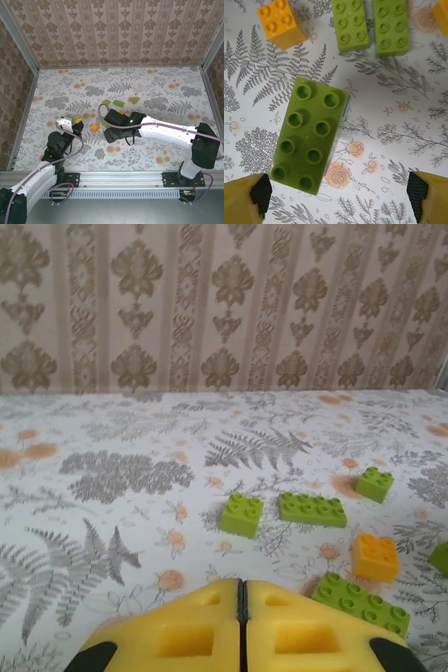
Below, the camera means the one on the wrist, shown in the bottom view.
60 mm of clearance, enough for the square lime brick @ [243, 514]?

yes

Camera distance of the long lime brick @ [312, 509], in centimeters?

about 36.0 cm

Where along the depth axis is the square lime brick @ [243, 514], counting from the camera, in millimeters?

about 329 mm

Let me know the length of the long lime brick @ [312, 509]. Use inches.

about 2.5 in

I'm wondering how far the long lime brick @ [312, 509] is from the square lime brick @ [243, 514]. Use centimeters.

about 7.2 cm

